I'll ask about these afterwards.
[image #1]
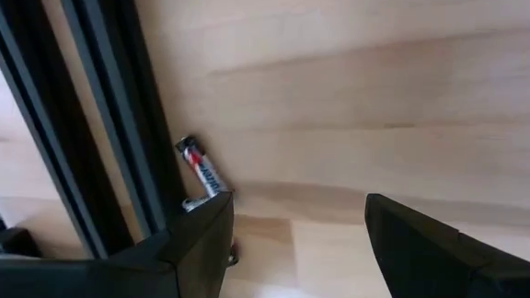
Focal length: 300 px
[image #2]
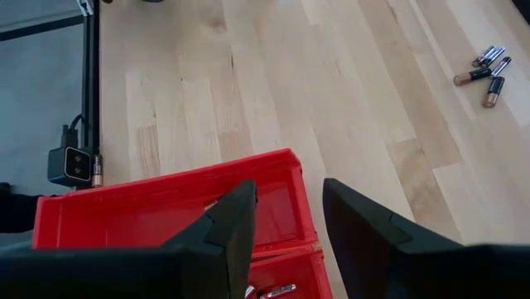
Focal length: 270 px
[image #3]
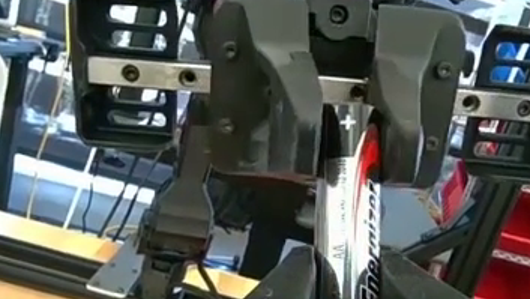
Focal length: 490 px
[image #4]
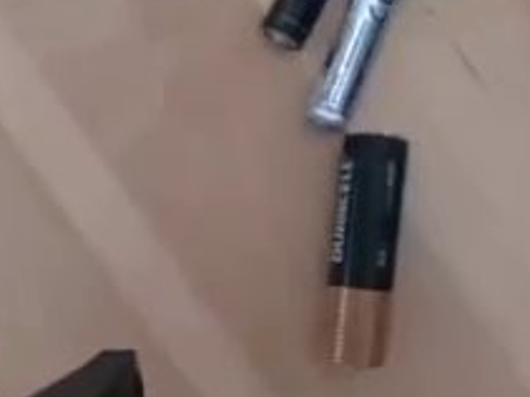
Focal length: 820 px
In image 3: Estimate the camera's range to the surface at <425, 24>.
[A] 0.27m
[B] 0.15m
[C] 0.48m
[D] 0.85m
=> B
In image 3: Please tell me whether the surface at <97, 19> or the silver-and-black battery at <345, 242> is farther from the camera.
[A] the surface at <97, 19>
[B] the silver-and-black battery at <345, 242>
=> A
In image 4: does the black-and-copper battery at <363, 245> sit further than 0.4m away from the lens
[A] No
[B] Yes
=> A
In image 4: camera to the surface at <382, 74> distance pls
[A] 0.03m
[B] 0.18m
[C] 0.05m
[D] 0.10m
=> B
